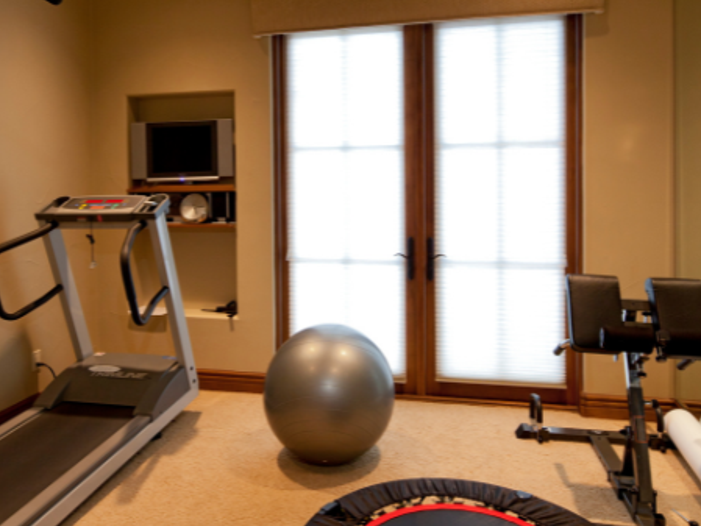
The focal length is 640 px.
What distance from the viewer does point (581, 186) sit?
399cm

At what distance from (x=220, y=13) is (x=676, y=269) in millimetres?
3369

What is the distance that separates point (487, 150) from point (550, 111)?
443 mm

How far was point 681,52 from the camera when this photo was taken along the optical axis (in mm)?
3736

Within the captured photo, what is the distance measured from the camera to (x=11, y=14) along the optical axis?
3678 mm

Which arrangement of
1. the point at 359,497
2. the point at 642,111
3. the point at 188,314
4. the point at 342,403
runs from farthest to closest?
the point at 188,314, the point at 642,111, the point at 342,403, the point at 359,497

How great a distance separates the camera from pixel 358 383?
10.1ft

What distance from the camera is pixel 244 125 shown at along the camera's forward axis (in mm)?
4366

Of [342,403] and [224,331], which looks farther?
[224,331]

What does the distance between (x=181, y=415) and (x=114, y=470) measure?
1.02 m

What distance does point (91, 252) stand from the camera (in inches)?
179

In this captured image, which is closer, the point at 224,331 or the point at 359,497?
the point at 359,497

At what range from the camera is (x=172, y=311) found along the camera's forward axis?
3741mm

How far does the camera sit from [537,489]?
3.03m

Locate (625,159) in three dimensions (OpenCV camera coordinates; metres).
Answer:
(1.66, -0.63, 3.92)

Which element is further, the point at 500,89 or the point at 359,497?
the point at 500,89

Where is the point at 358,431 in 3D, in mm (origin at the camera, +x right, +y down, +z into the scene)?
(33, 801, 3057)

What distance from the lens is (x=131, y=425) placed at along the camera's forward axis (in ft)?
10.7

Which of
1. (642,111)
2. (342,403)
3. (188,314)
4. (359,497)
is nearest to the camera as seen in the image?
(359,497)

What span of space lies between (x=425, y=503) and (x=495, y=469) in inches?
39.7

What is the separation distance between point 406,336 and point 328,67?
6.19ft

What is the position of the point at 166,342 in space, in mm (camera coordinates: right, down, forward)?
(-1346, 578, 4604)

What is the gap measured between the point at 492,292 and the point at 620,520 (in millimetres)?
1679
